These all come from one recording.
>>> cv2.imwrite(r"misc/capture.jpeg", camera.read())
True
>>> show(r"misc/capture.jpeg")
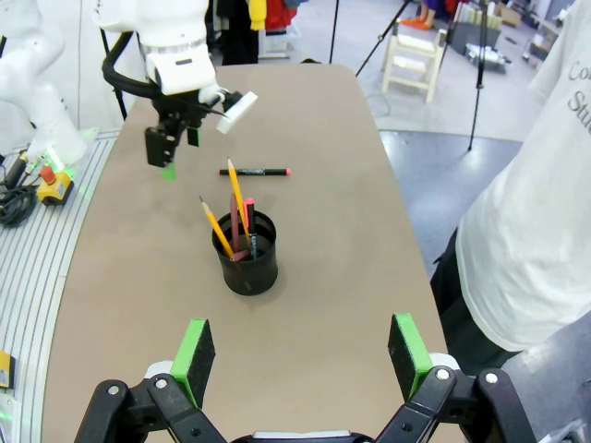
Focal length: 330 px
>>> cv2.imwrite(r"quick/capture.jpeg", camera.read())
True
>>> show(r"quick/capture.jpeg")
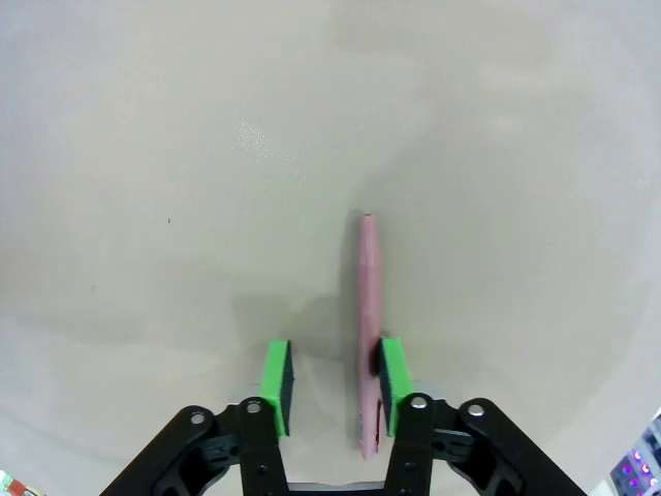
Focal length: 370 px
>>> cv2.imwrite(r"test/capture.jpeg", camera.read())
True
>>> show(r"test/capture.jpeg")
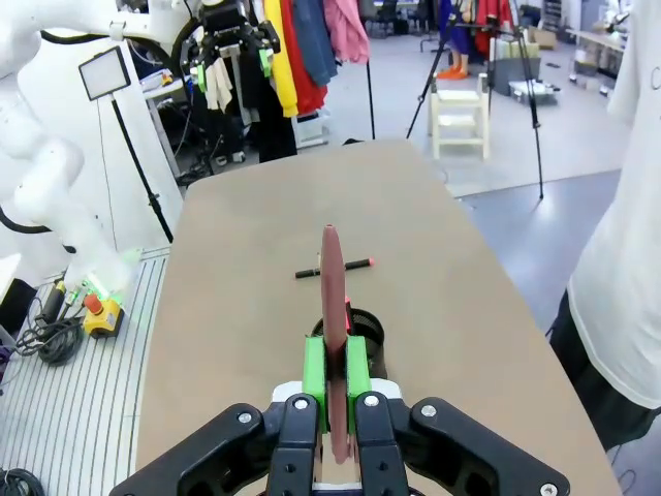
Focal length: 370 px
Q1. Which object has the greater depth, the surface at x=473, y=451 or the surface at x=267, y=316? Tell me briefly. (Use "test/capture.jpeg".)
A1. The surface at x=267, y=316, I'd say.

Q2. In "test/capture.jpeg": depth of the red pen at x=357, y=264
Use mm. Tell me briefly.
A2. About 627 mm from the camera.

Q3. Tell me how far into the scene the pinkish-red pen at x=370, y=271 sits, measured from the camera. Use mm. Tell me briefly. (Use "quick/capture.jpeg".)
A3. 141 mm.

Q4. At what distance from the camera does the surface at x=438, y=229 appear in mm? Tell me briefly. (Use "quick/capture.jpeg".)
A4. Estimated at 138 mm.

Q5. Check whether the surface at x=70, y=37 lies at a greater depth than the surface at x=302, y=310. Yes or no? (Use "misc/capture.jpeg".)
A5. Yes.

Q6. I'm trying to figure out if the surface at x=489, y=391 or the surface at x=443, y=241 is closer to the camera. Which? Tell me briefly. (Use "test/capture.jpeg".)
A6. The surface at x=489, y=391, it seems.

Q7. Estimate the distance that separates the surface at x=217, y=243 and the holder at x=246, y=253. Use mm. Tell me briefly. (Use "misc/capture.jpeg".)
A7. Straight line: 41 mm.

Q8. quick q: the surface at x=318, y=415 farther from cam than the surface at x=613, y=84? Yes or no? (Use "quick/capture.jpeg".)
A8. Yes.

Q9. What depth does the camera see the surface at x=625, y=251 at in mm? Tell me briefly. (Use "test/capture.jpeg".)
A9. It's about 432 mm away.

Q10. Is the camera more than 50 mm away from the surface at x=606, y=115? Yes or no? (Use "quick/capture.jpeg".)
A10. Yes.

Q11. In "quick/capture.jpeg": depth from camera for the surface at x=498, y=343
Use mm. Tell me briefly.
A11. I'd estimate 161 mm.

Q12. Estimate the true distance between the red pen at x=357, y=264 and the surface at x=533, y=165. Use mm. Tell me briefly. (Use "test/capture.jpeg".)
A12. Approximately 2510 mm.

